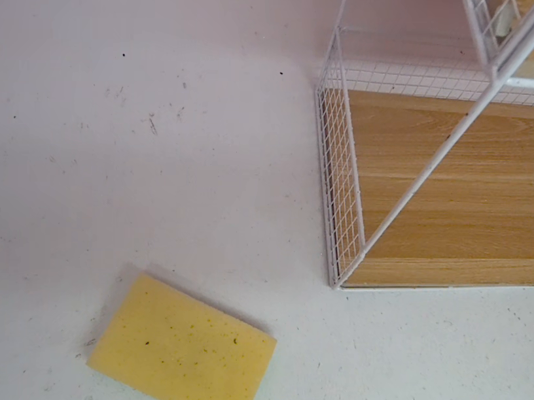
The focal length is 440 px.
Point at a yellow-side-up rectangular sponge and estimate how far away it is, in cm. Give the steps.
Position in the image: (186, 353)
Edge pixels: (112, 318), (257, 388)
Apparent size = √((257 - 112)² + (388 - 318)²) = 161 px
True size ≈ 11.3 cm
Distance from the camera = focal length · true size / apparent size = 440 · 11.3 / 161 = 30.9 cm
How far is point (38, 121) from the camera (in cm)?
37.9
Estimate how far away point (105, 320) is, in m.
0.330
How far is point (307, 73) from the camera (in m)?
0.454
